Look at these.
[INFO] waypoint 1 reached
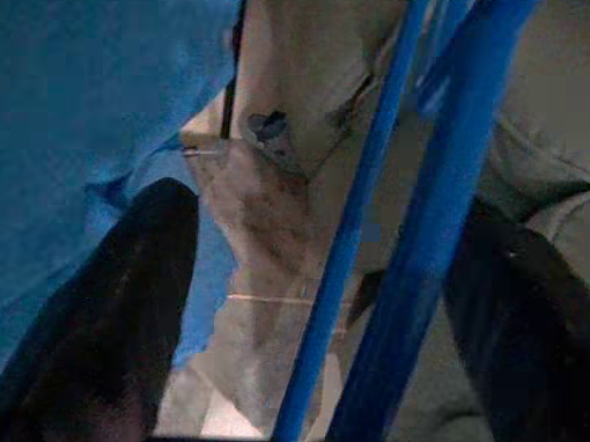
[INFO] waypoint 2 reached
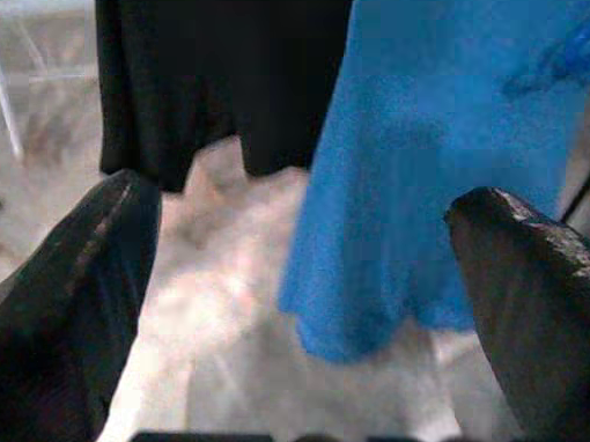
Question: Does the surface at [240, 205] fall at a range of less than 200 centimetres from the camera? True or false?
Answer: true

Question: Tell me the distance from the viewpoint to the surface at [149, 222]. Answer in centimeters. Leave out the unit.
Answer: 9.0

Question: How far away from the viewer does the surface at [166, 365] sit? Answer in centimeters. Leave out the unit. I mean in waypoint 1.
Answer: 7.7

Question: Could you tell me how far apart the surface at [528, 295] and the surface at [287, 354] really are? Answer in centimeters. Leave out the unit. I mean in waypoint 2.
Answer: 84.5

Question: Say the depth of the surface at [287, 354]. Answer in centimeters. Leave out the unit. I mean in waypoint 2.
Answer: 88.6

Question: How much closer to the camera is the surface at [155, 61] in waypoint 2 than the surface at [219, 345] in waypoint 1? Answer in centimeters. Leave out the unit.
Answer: 27.6

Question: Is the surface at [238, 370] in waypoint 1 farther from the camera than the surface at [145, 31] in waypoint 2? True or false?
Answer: true

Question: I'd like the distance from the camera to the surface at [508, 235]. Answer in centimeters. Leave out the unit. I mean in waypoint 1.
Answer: 8.1

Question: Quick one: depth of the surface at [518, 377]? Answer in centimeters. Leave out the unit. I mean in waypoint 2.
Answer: 7.9

